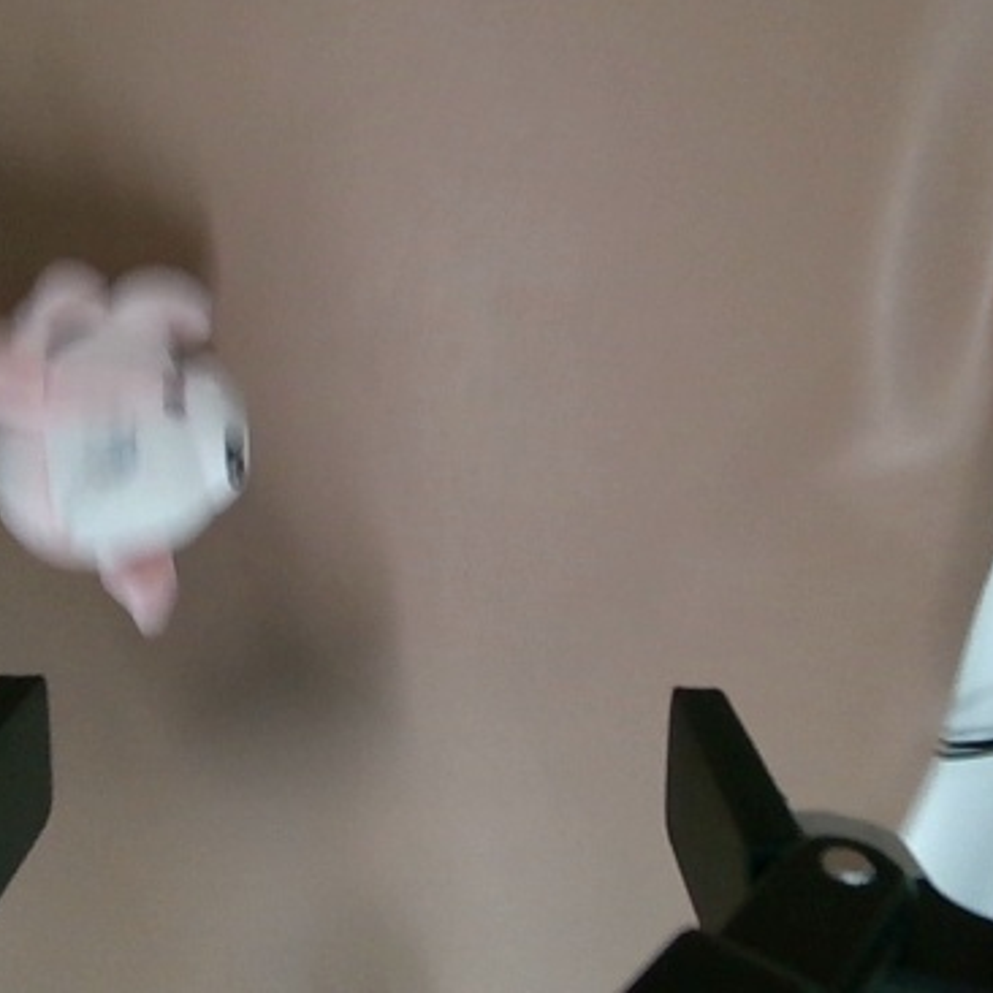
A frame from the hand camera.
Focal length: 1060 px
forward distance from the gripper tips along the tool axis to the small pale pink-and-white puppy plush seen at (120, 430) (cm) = 35.1
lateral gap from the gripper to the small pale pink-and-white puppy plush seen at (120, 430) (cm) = left 14.0
